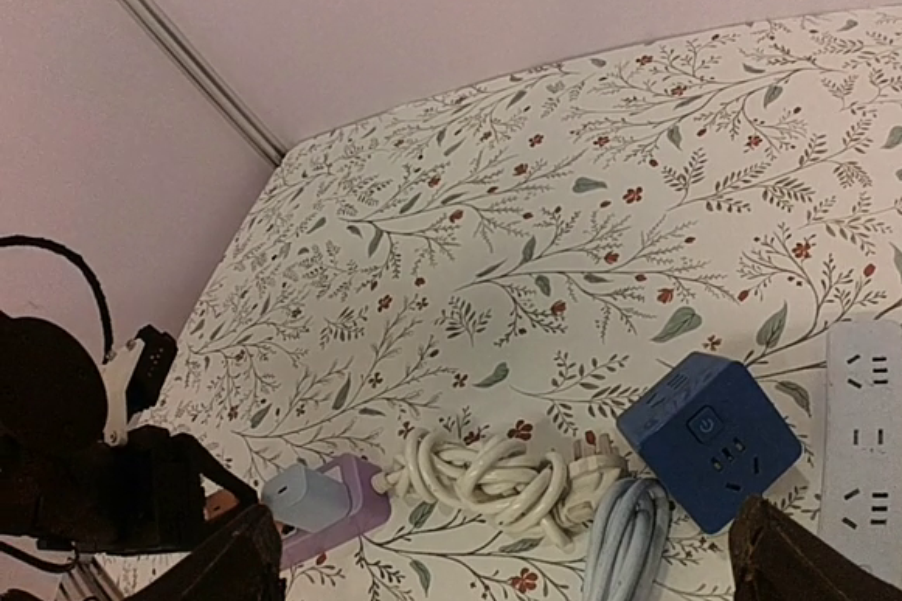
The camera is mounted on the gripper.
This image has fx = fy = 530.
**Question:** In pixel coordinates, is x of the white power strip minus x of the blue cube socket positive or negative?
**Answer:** positive

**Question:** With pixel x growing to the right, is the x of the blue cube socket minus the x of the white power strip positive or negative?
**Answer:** negative

